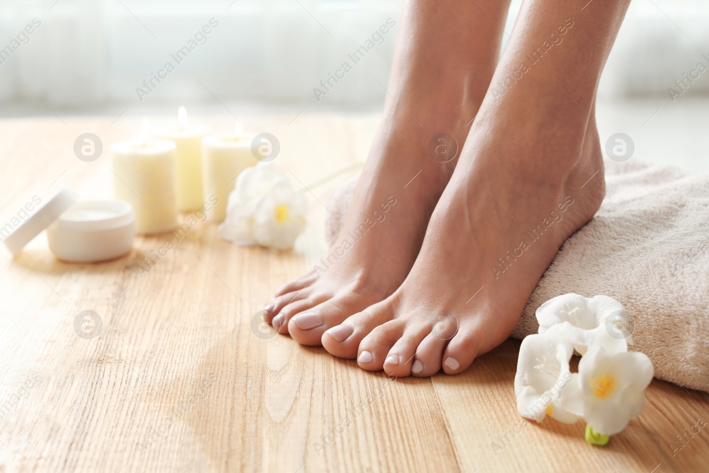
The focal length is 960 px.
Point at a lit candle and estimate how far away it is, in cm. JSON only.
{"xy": [146, 179], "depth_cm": 77.5}
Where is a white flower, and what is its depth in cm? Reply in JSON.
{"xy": [608, 384], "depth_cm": 49.6}
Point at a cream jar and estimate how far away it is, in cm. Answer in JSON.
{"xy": [93, 231], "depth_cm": 72.1}
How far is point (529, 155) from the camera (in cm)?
60.7
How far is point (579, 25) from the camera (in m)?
0.59
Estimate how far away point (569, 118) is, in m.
0.60
